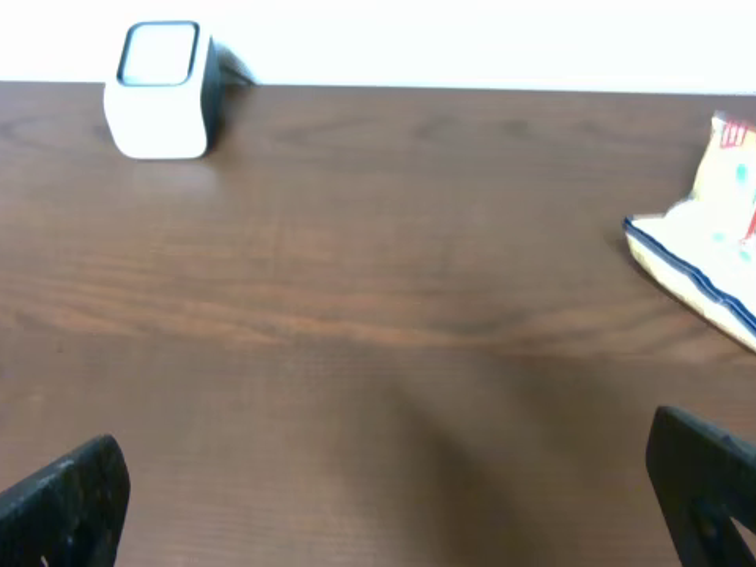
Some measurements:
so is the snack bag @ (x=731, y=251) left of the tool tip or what no
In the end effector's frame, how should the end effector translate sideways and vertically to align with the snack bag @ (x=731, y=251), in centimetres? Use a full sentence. To center the snack bag @ (x=731, y=251) on the tool axis, the gripper moves 23.1 centimetres right and 4.7 centimetres down.
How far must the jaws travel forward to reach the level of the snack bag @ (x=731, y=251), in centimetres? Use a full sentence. The snack bag @ (x=731, y=251) lies ahead of the gripper tips, along the gripper axis, by 23.6 centimetres.
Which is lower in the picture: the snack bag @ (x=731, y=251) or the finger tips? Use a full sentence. In the picture, the finger tips appear lower than the snack bag @ (x=731, y=251).
